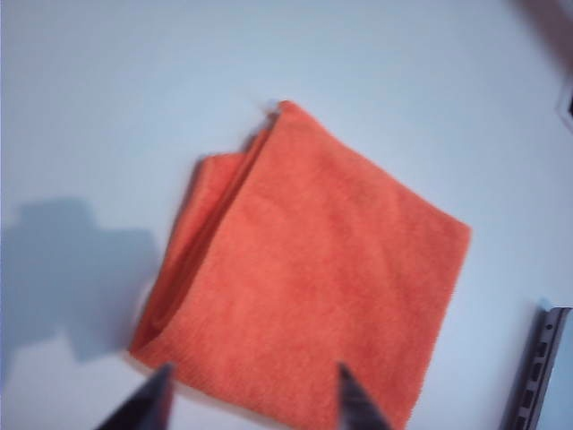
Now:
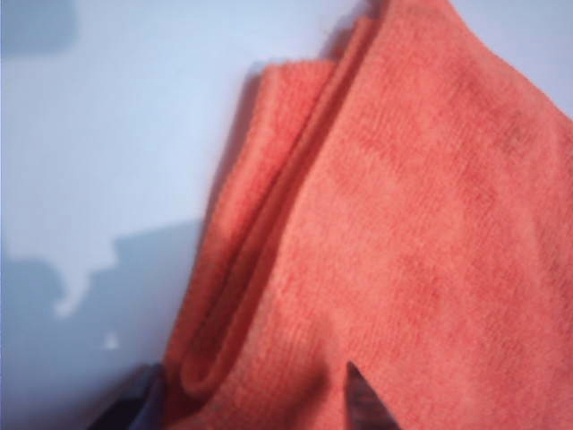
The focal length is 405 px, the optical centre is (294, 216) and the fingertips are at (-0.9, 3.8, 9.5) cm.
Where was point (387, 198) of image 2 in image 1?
[278, 227]
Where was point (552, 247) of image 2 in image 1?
[396, 264]
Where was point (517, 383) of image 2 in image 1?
[373, 351]
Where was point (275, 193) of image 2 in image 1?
[209, 222]
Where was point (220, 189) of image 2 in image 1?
[179, 220]
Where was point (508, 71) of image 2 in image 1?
[356, 157]
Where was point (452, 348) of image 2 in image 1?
[324, 323]
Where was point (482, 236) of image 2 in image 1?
[344, 253]
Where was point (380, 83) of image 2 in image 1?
[271, 164]
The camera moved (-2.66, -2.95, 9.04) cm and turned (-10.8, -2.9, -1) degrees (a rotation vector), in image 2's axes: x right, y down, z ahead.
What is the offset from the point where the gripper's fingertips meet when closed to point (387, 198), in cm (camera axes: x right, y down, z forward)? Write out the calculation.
In image 1: (278, 227)
Lens distortion: small
Corrected for the turn = (278, 227) rotated by (10.8, 2.9, 1) degrees = (299, 150)
Disparity in x = 299 - 387 = -88 px
Pixels from centre = 299 - 294 = 5 px
Depth = (focal length · move right - pixels from centre · move ahead) / disparity = (405 · (-2.66) - 5 · 9.04) / (-88) = (-1077.3 - 45.2) / (-88) = -1122.5 / (-88) = 12.8 cm
Right of the camera = (x - centre x) · depth / focal length = (387 - 294) · 12.8 / 405 = 2.9 cm
Down from the camera = (y - centre y) · depth / focal length = (198 - 216) · 12.8 / 405 = -0.6 cm
Offset = (right, down, depth) - fingertips = (2.9, -0.6, 12.8) - (-0.9, 3.8, 9.5) = (3.8, -4.4, 3.3) cm
Would closing now pinch that exact spot? no
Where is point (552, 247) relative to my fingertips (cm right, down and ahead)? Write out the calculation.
In image 1: (396, 264)
Lens distortion: small
Corrected for the turn = (396, 264) rotated by (10.8, 2.9, 1) degrees = (417, 189)
Disparity in x = 417 - 552 = -135 px
Pixels from centre = 417 - 294 = 123 px
Depth = (focal length · move right - pixels from centre · move ahead) / disparity = (405 · (-2.66) - 123 · 9.04) / (-135) = (-1077.3 - 1111.92) / (-135) = -2189.22 / (-135) = 16.2 cm
Right of the camera = (x - centre x) · depth / focal length = (552 - 294) · 16.2 / 405 = 10.3 cm
Down from the camera = (y - centre y) · depth / focal length = (247 - 216) · 16.2 / 405 = 1.2 cm
Offset = (right, down, depth) - fingertips = (10.3, 1.2, 16.2) - (-0.9, 3.8, 9.5) = (11.2, -2.6, 6.7) cm
Would closing now pinch that exact spot? no
